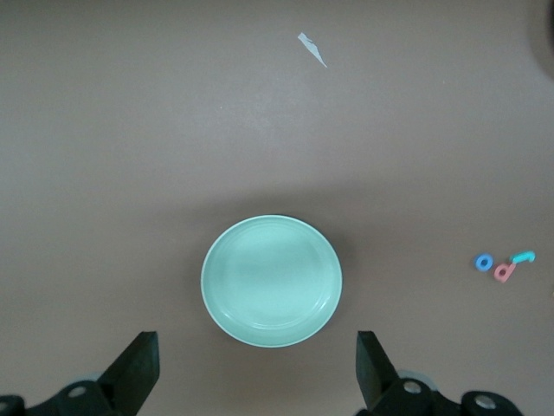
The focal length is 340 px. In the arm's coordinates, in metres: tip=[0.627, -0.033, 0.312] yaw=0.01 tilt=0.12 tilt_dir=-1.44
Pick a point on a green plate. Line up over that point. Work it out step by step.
Green plate: at (271, 280)
Going straight down, the gripper lands at: (269, 208)
Error right in the image ~ 0.001 m
Error up in the image ~ -0.107 m
Image right, in the arm's axes = (cos(yaw), sin(yaw)) = (cos(0.01), sin(0.01)) = (1.000, 0.010)
Image up, in the arm's axes = (-sin(yaw), cos(yaw)) = (-0.010, 1.000)
Move = error right * image right + error up * image up = 0.001 * (1.000, 0.010) + (-0.107) * (-0.010, 1.000) = (0.002, -0.107) m
Target = tip + move = (0.627, -0.033) + (0.002, -0.107) = (0.629, -0.140) m
Length of the move = sqrt(0.002**2 + (-0.107)**2) = 0.107 m
Lined up to begin with (within 0.02 m)? 0.107 >= 0.02, so no
